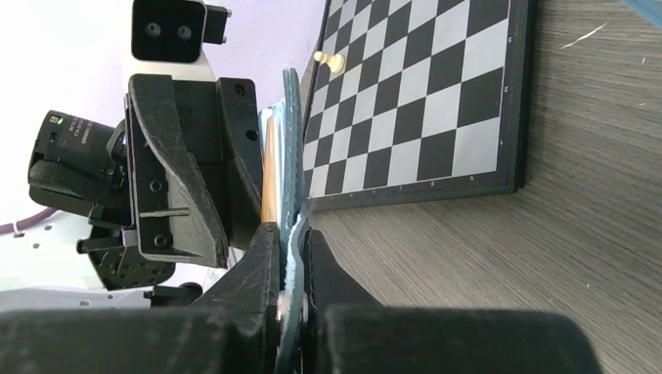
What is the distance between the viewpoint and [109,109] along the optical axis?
2.049 ft

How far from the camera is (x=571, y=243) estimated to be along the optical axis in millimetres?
237

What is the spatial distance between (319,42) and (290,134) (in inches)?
18.19

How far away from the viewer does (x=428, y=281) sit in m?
0.319

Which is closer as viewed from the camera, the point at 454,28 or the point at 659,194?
the point at 659,194

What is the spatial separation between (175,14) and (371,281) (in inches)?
10.37

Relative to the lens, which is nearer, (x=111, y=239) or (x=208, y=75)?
(x=208, y=75)

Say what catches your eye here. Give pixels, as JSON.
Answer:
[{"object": "card", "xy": [268, 168]}]

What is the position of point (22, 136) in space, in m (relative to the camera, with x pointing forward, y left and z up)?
(0.596, 0.460, 0.076)

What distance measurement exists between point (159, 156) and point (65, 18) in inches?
20.14

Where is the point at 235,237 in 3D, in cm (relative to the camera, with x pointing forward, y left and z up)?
(21.2, 4.9, -2.6)

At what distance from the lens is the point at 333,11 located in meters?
0.545

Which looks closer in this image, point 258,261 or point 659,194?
point 258,261

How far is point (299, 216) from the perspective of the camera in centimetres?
12.8

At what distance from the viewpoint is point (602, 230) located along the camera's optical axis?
225mm

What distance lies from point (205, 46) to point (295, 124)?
57.2cm

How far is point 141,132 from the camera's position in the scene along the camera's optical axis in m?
0.219

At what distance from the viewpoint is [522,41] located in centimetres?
27.2
